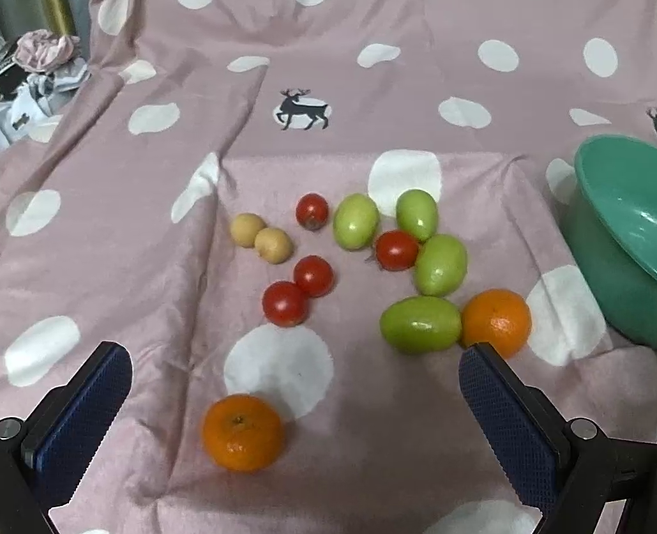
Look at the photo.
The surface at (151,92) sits 47 centimetres from the camera.
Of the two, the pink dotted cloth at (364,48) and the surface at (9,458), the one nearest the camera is the surface at (9,458).
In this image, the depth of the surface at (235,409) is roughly 19 centimetres.
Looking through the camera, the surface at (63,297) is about 26 centimetres away.
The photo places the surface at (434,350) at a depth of 23 centimetres.
